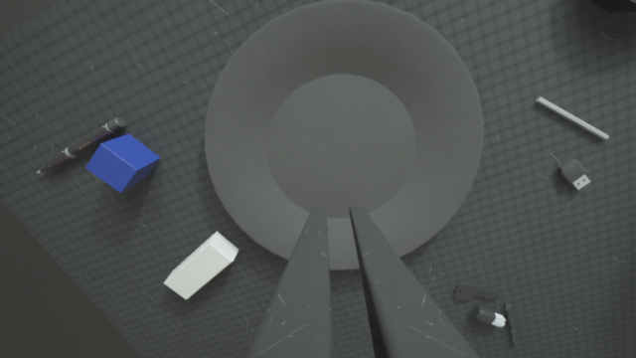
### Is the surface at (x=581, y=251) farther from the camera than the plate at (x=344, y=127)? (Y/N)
Y

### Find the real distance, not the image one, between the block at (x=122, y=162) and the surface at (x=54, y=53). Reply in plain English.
I get 11.3 cm.

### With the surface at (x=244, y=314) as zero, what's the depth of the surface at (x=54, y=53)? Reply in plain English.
Roughly -10.5 cm.

